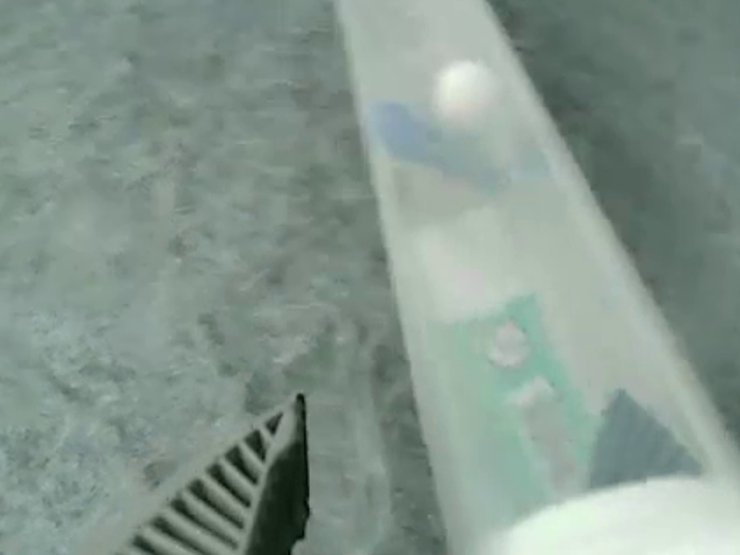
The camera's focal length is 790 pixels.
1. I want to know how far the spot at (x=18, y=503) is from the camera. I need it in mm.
269mm
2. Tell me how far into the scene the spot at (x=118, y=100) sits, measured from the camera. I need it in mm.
274mm
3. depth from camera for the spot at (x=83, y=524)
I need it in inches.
10.6in
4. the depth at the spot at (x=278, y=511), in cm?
10.9cm
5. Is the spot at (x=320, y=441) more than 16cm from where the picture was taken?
yes
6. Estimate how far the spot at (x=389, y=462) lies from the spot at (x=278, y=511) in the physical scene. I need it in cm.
17.3cm
